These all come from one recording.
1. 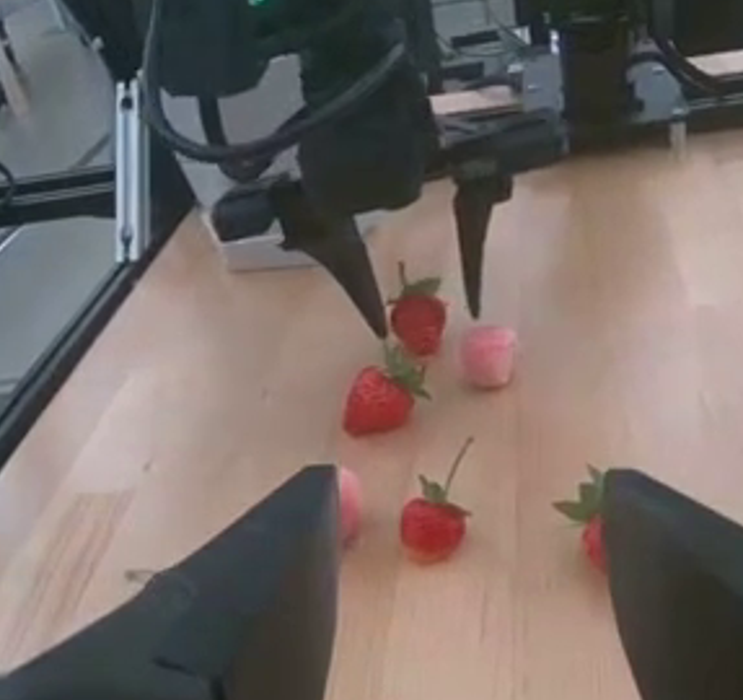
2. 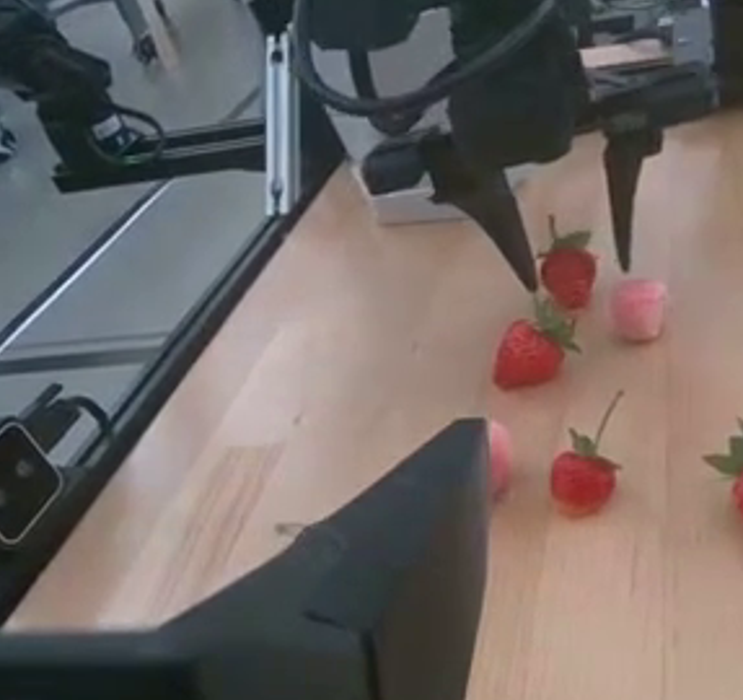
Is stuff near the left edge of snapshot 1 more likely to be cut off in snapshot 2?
no
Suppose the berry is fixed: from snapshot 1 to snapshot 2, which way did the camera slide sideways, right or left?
left
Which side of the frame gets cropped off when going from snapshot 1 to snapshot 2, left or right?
right
